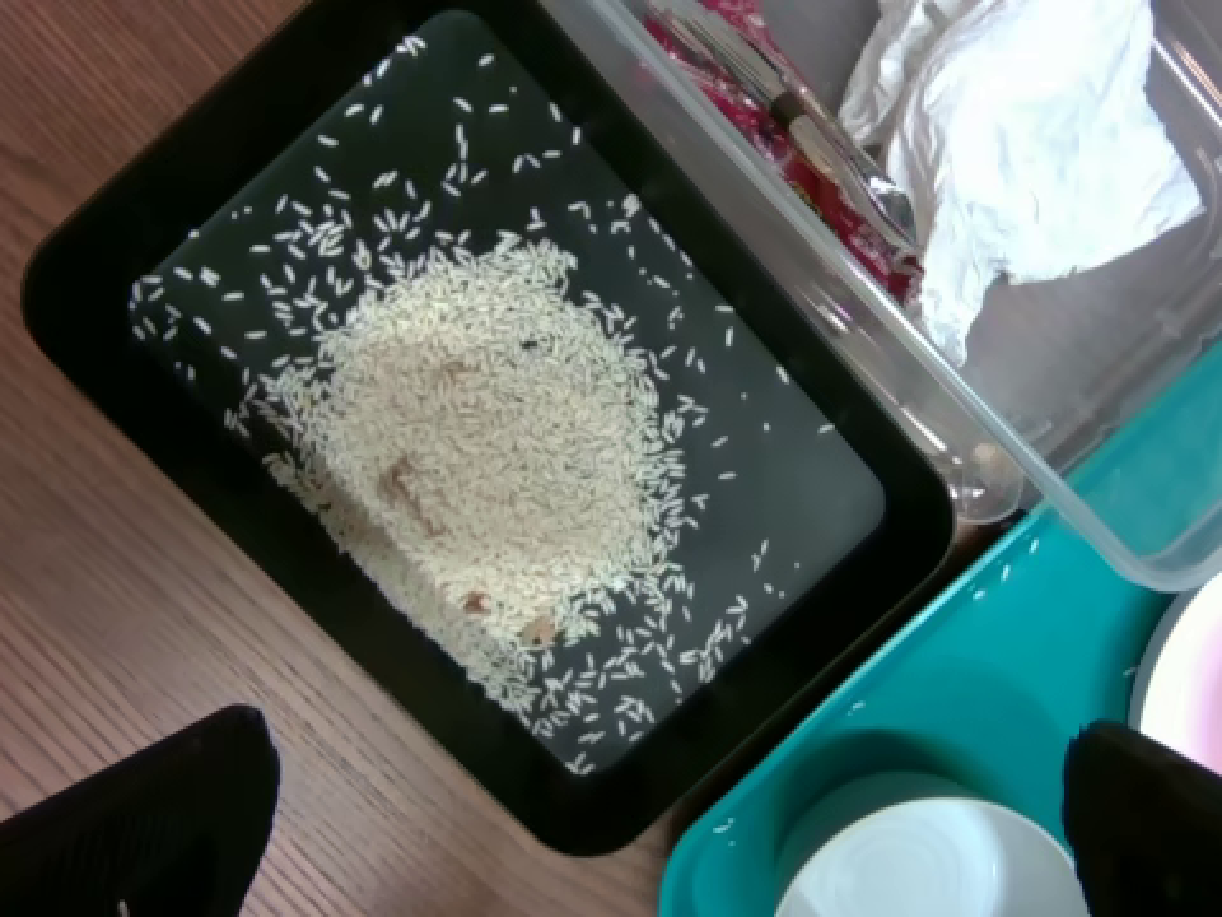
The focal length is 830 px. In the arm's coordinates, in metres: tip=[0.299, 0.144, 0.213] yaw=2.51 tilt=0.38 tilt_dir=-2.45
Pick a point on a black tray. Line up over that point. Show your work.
Black tray: at (584, 813)
Where the gripper would land: (614, 500)
Gap right in the image ≈ -0.012 m
Gap up in the image ≈ -0.120 m
Image right, in the arm's axes = (cos(yaw), sin(yaw)) = (cos(2.51), sin(2.51)) = (-0.807, 0.590)
Image up, in the arm's axes = (-sin(yaw), cos(yaw)) = (-0.590, -0.807)
Move = gap right · image right + gap up · image up = -0.012 · (-0.807, 0.590) + (-0.120) · (-0.590, -0.807) = (0.080, 0.090) m
Goal = tip + move = (0.299, 0.144) + (0.080, 0.090) = (0.379, 0.234) m
Distance to move = √(0.080² + 0.090²) = 0.120 m
Already lined up (within 0.02 m)? 0.120 ≥ 0.02, so no
